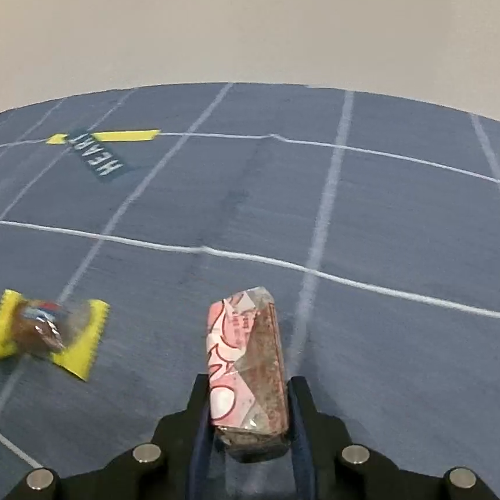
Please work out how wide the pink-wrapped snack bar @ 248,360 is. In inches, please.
0.9 in

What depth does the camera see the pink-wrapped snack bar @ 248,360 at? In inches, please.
4.2 in

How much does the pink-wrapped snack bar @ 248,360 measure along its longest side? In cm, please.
5.3 cm

